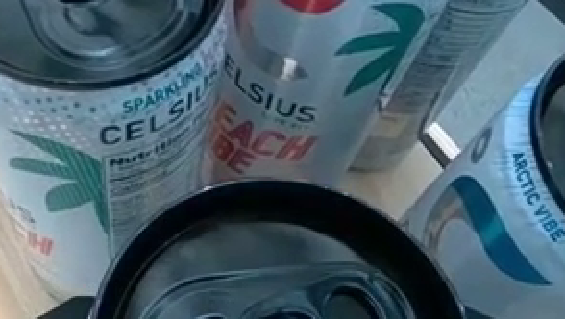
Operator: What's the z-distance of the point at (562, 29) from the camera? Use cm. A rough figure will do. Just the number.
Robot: 179
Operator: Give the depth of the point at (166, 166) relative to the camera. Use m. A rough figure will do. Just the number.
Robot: 0.13
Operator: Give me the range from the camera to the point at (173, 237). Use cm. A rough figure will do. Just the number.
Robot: 10
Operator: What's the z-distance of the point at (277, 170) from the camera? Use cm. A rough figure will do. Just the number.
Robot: 20
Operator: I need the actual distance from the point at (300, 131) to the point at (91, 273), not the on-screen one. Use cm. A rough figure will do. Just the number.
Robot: 7
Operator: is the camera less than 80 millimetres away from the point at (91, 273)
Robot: no
